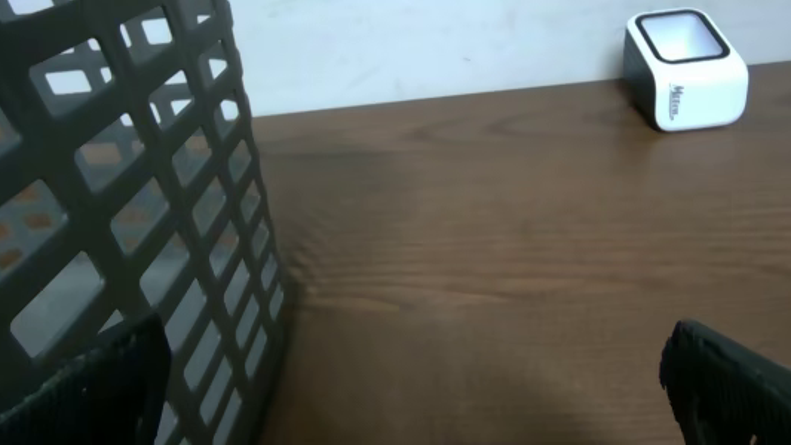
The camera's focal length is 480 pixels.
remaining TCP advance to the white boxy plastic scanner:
36.7 cm
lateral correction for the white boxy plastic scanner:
23.6 cm right
